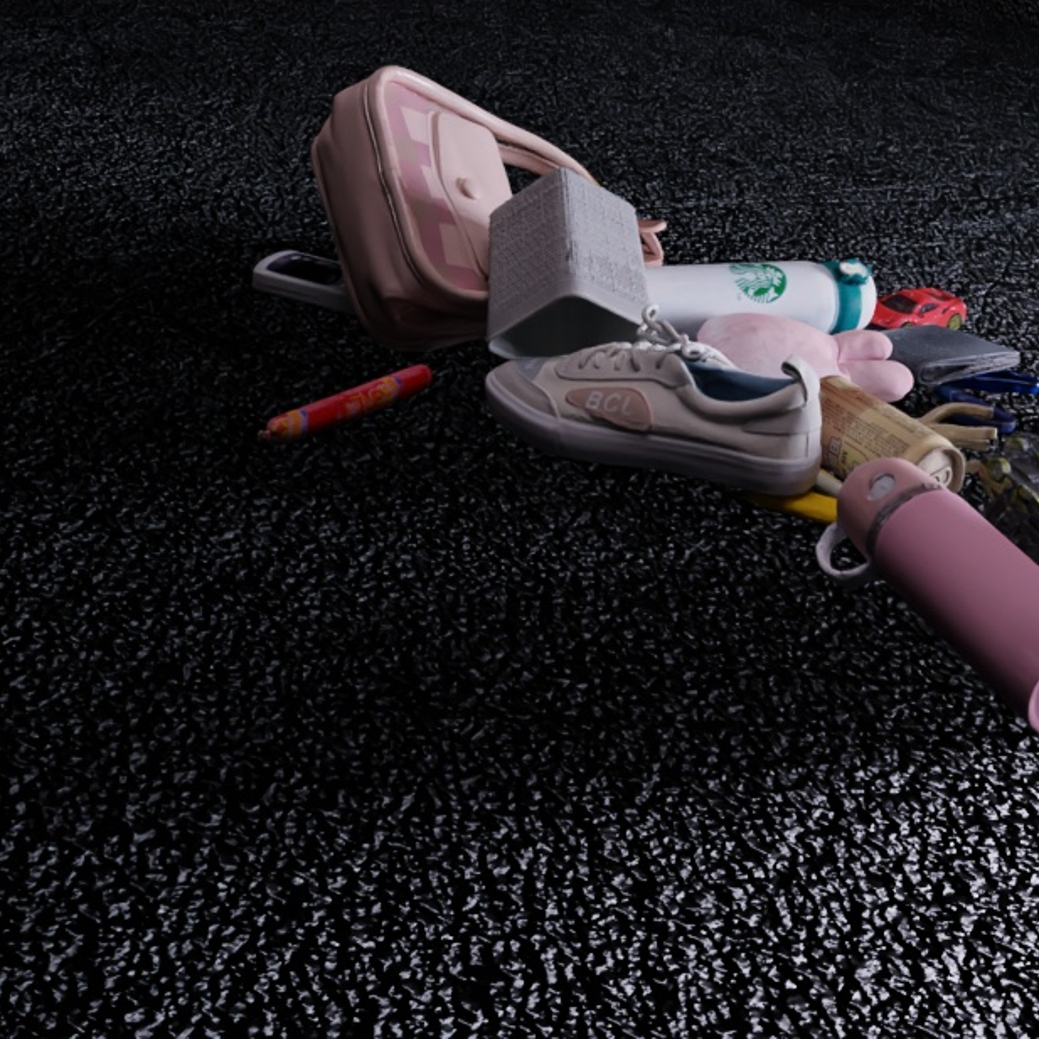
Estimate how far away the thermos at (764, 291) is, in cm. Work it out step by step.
Opposite edges: (651, 301), (876, 295)
True size parallel to the image plane ≈ 17.5 cm
Size in the image = √((876 − 651)² + (301 − 295)²) = 225 px
Focal length ≈ 1550 px
Depth = focal length × true size ÷ size in the image = 1550 × 17.5 ÷ 225 = 120.6 cm
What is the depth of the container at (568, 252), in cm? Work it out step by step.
Opposite edges: (563, 168), (563, 355)
True size parallel to the image plane ≈ 13.0 cm
Size in the image = 355 − 168 = 187 px
Depth = focal length × true size ÷ size in the image = 1550 × 13.0 ÷ 187 = 107.8 cm
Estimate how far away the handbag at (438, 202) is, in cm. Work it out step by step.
Opposite edges: (510, 123), (374, 338)
True size parallel to the image plane ≈ 19.1 cm
Size in the image = √((510 − 374)² + (338 − 123)²) = 254 px
Depth = focal length × true size ÷ size in the image = 1550 × 19.1 ÷ 254 = 116.6 cm
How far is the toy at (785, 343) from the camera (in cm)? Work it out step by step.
Opposite edges: (699, 329), (912, 374)
True size parallel to the image plane ≈ 15.9 cm
Size in the image = √((912 − 699)² + (374 − 329)²) = 218 px
Depth = focal length × true size ÷ size in the image = 1550 × 15.9 ÷ 218 = 113.1 cm
